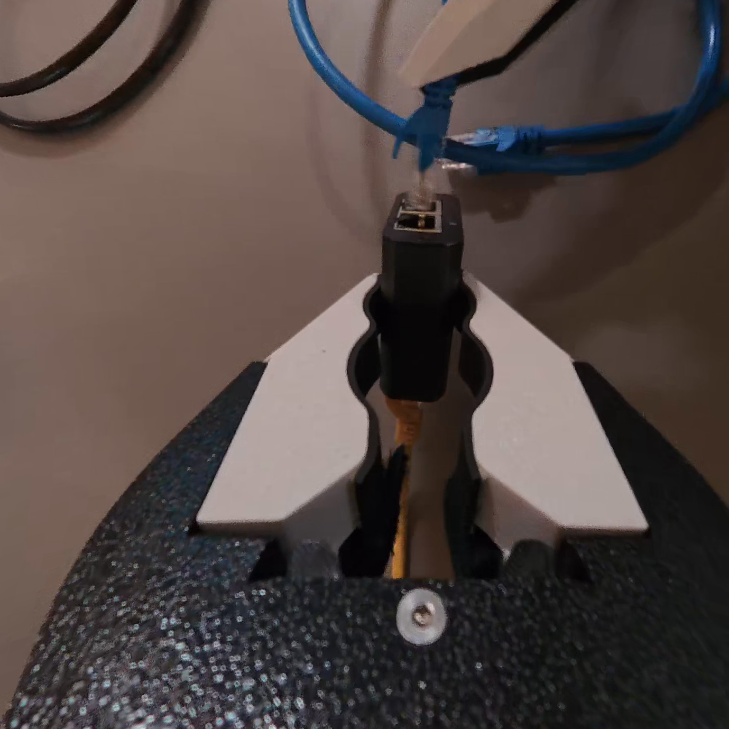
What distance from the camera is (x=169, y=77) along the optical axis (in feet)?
0.677

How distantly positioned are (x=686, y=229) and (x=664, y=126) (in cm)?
3.9

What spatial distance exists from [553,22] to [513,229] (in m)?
0.069

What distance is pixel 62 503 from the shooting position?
0.237 m

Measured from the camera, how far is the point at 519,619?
0.168 ft

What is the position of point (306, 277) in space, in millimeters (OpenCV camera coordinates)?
(-24, -40, 189)

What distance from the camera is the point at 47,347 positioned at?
0.237m

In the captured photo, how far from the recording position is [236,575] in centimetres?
6.3

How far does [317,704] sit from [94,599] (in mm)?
33

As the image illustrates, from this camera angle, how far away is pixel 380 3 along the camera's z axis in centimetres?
17.0

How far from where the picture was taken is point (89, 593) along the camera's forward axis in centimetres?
6.4

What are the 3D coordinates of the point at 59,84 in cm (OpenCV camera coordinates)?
(-15.5, -14.8, 22.8)

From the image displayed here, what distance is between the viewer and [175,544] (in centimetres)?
6.7

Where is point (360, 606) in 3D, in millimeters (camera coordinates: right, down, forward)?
(0, 28, 54)

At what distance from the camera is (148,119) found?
211 mm

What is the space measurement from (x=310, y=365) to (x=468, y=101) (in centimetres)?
13.8
